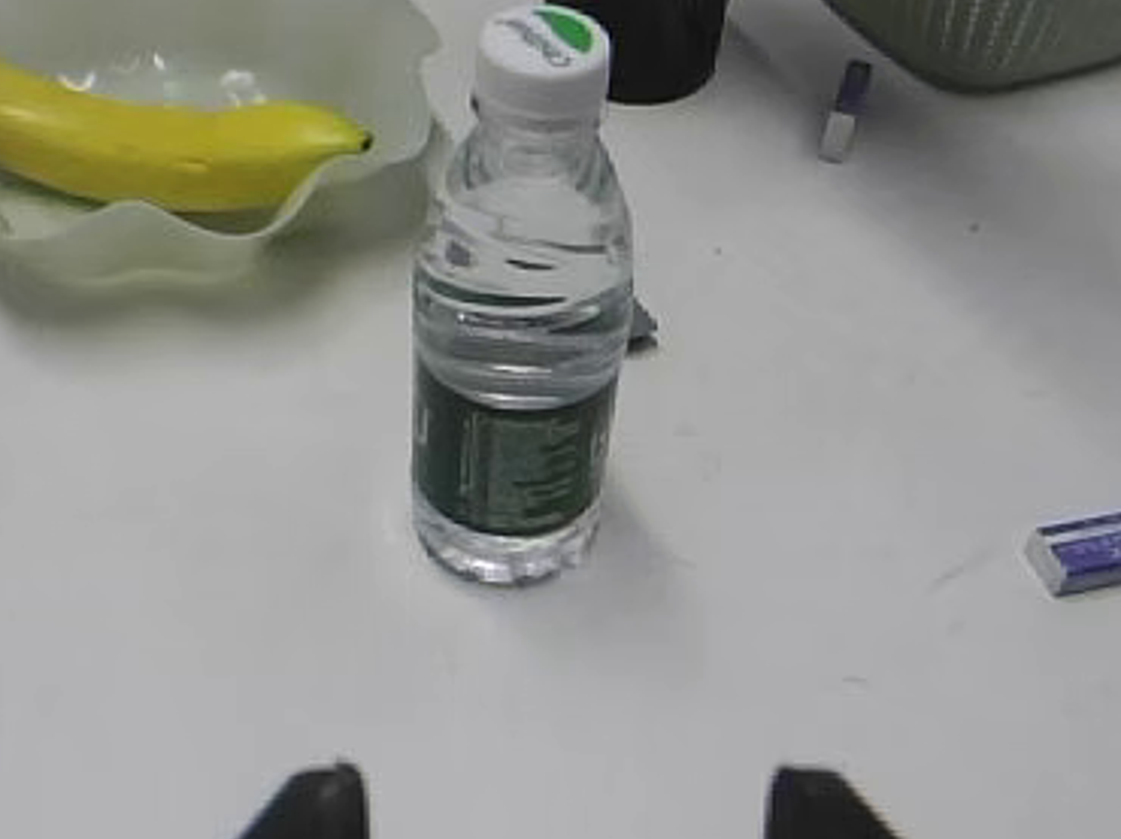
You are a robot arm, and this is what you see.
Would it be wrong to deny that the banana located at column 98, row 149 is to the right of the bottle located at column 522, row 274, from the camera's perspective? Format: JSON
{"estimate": "no"}

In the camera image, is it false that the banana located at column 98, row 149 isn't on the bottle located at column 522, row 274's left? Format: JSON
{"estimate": "yes"}

